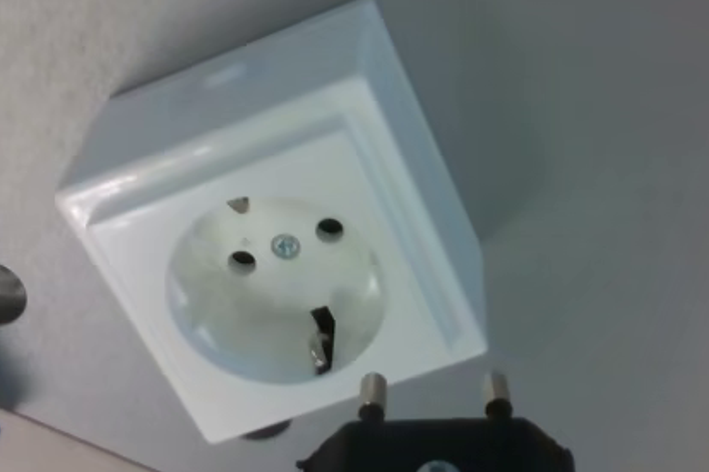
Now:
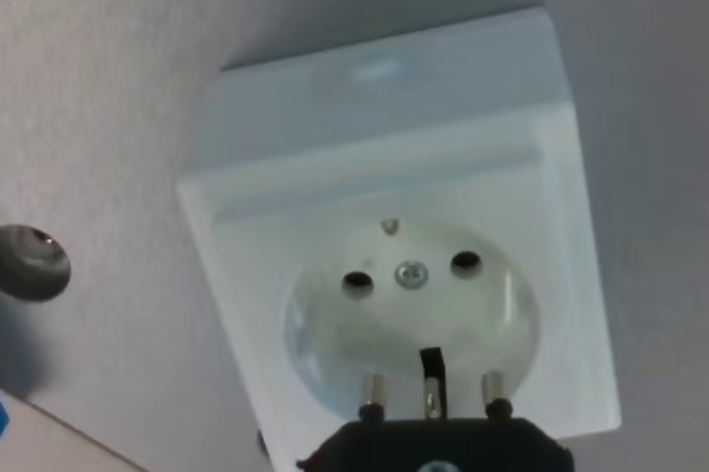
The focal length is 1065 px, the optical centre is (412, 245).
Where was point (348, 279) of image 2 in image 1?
[234, 259]
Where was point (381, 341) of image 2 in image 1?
[272, 308]
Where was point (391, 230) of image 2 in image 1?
[241, 208]
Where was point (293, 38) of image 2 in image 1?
[164, 60]
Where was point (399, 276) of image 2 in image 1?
[276, 249]
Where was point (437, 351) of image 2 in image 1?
[325, 310]
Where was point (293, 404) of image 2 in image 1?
[197, 372]
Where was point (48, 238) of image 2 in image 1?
[3, 267]
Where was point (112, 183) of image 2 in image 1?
[42, 211]
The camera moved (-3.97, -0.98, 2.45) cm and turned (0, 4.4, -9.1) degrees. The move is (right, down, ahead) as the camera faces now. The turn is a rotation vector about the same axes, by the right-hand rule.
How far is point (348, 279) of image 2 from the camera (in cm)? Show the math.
In image 1: (234, 259)
Lens distortion: small
Corrected for the turn = (234, 259) rotated by (0, -4.4, 9.1) degrees = (149, 224)
Disparity in x = 149 - 348 = -199 px
Pixels from centre = 149 - 412 = -263 px
Depth = (focal length × move right - pixels from centre × move ahead) / disparity = (1065 × (-3.97) - (-263) × 2.45) / (-199) = (-4228.05 - (-644.35)) / (-199) = -3583.7 / (-199) = 18.0 cm
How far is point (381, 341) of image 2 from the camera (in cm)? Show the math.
In image 1: (272, 308)
Lens distortion: small
Corrected for the turn = (272, 308) rotated by (0, -4.4, 9.1) degrees = (180, 279)
Disparity in x = 180 - 381 = -201 px
Pixels from centre = 180 - 412 = -232 px
Depth = (focal length × move right - pixels from centre × move ahead) / disparity = (1065 × (-3.97) - (-232) × 2.45) / (-201) = (-4228.05 - (-568.4)) / (-201) = -3659.65 / (-201) = 18.2 cm
